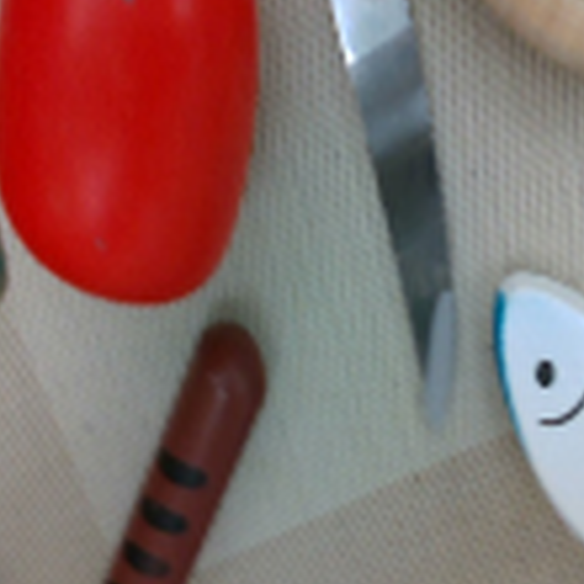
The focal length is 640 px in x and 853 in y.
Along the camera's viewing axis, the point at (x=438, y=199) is 6 inches out.
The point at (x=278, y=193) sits 6 inches from the camera.
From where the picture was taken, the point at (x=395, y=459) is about 7 inches away.
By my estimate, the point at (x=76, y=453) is 7 inches from the camera.
